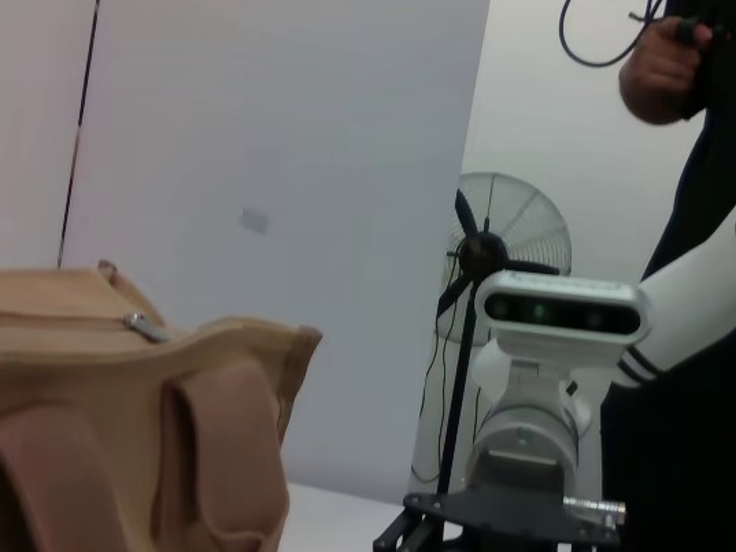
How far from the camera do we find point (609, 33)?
99.92 inches

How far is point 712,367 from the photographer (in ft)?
2.846

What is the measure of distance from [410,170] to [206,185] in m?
0.225

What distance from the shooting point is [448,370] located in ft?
9.410

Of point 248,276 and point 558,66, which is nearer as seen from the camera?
point 248,276

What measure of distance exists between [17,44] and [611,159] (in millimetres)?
2111

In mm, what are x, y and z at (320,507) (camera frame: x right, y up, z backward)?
(-52, -252, -905)

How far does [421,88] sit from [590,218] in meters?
1.822

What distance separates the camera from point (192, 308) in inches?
36.56

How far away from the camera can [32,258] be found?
0.882m

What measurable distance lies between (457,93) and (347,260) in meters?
0.217

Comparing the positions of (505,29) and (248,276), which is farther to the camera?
(505,29)

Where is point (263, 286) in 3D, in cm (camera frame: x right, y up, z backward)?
(-11.6, -1.2, -92.8)

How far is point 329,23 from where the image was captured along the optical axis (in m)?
0.894

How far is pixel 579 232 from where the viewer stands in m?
2.617

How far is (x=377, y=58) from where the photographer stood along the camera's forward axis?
2.950 feet

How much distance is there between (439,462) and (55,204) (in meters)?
2.191

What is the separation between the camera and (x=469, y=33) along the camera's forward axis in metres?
0.898

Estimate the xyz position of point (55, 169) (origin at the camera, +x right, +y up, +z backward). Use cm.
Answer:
(-33.3, 11.4, -89.6)

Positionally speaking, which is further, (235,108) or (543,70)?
(543,70)

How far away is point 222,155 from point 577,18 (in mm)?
1920
